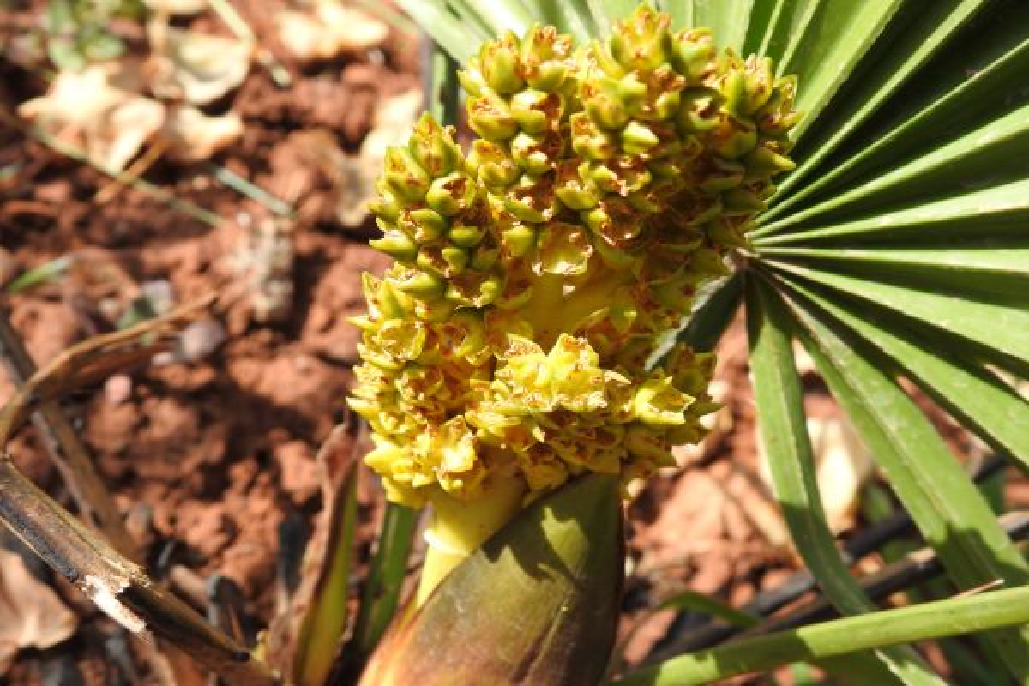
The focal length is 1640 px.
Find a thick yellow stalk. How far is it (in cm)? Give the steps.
Pixel: (465, 529)
Edges: (415, 604), (517, 477)
Apparent size = √((517 − 415)² + (604 − 477)²) = 163 px
True size ≈ 1.9 cm
Depth = focal length × true size ÷ apparent size = 1640 × 1.9 ÷ 163 = 19.1 cm
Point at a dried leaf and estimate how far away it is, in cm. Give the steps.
Pixel: (319, 558)
Edges: (288, 674), (354, 417)
Apparent size = √((354 − 288)² + (674 − 417)²) = 265 px
True size ≈ 3.5 cm
Depth = focal length × true size ÷ apparent size = 1640 × 3.5 ÷ 265 = 21.7 cm
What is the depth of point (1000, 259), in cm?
17.7
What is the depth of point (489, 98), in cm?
16.1
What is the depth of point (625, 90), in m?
0.153
